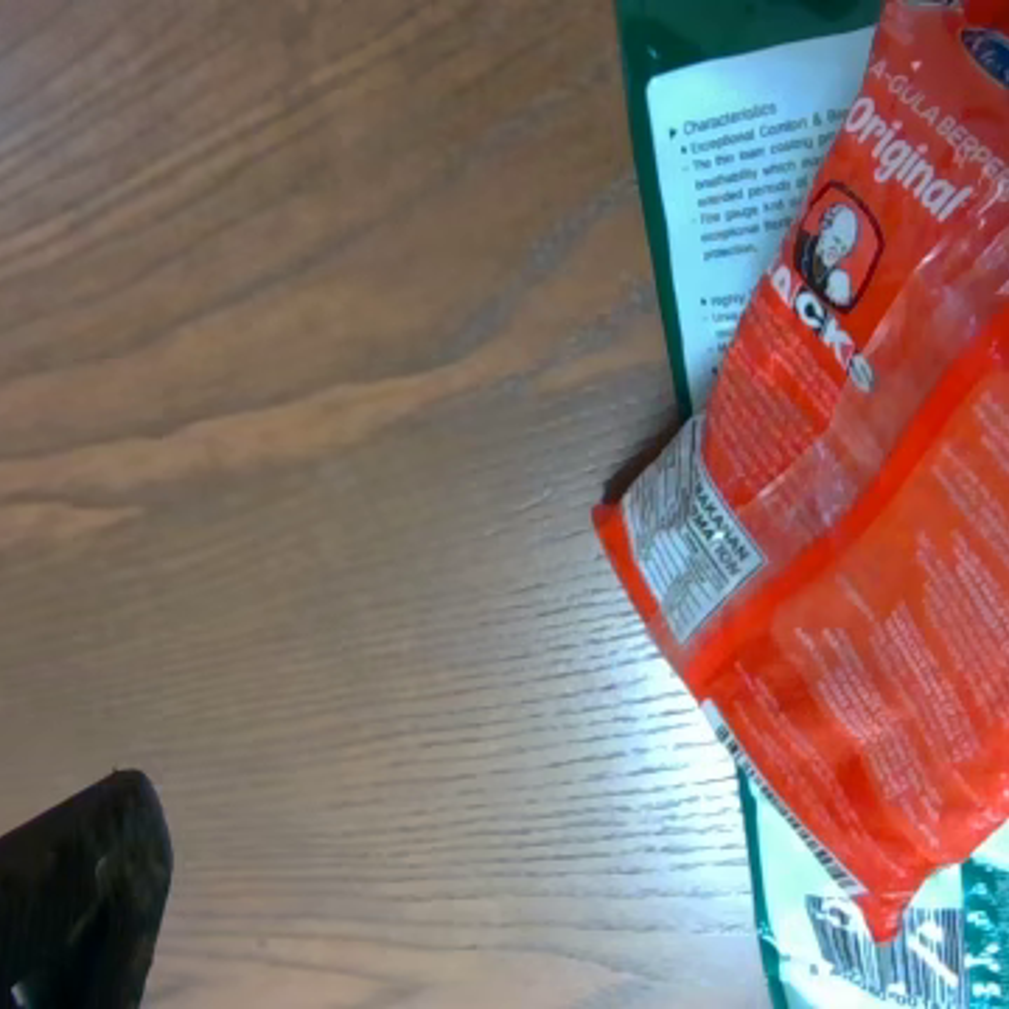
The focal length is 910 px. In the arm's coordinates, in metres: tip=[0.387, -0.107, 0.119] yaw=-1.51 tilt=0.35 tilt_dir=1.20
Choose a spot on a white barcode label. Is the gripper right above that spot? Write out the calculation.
White barcode label: pixel (696, 547)
Where the gripper would land: (730, 592)
Error right in the picture ≈ -0.008 m
Error up in the picture ≈ 0.005 m
Picture right, in the arm's axes = (cos(yaw), sin(yaw)) = (cos(-1.51), sin(-1.51)) = (0.061, -0.998)
Picture up, in the arm's axes = (-sin(yaw), cos(yaw)) = (0.998, 0.061)
Move = error right × picture right + error up × picture up = -0.008 × (0.061, -0.998) + 0.005 × (0.998, 0.061) = (0.005, 0.008) m
New position = tip + move = (0.387, -0.107) + (0.005, 0.008) = (0.392, -0.099) m
Length of the move = √(0.005² + 0.008²) = 0.009 m
Lined up (within 0.02 m)? 0.009 < 0.02, so yes
